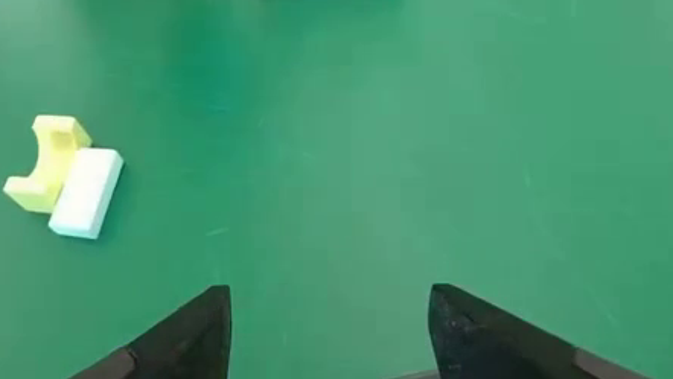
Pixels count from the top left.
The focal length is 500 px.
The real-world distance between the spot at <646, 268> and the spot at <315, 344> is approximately 0.185 m.
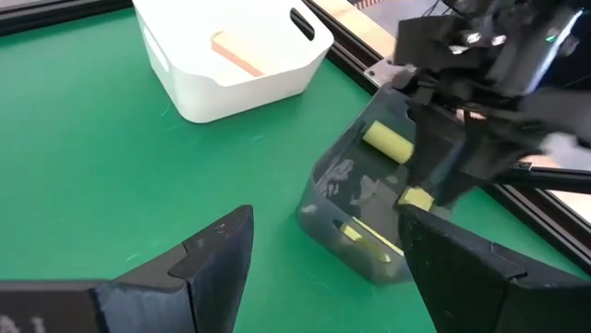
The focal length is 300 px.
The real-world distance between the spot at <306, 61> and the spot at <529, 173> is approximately 0.296 m.
